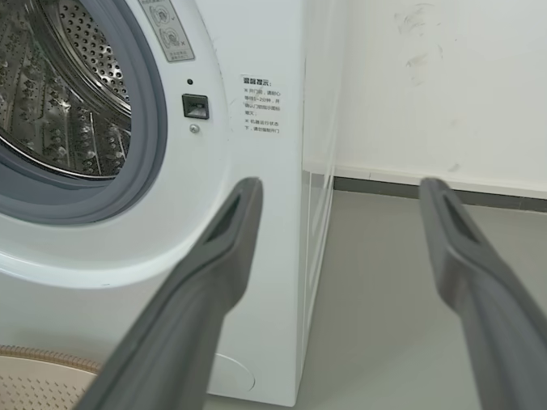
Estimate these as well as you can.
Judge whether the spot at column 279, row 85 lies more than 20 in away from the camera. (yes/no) No.
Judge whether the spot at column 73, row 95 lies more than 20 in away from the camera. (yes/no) Yes.
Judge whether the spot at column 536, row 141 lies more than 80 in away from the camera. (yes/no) No.
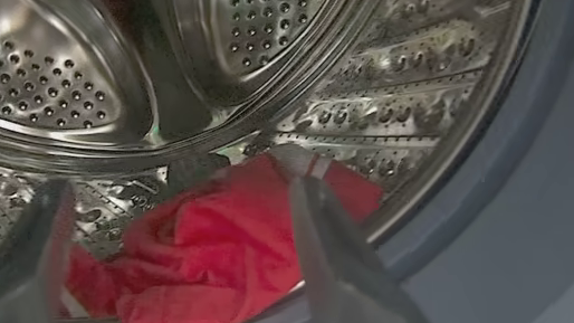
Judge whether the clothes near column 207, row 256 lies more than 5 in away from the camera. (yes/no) Yes.
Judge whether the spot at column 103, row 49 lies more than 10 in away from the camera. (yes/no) Yes.
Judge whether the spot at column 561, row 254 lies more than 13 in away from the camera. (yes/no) No.
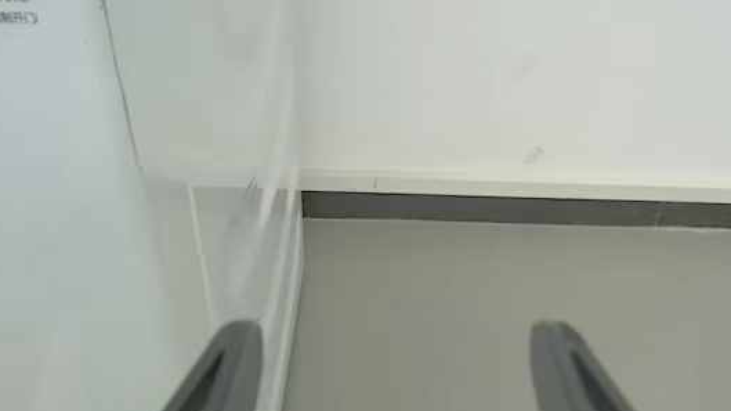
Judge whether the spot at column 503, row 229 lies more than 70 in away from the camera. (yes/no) No.
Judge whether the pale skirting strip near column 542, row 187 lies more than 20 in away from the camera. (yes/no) Yes.
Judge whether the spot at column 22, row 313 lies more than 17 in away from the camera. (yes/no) No.
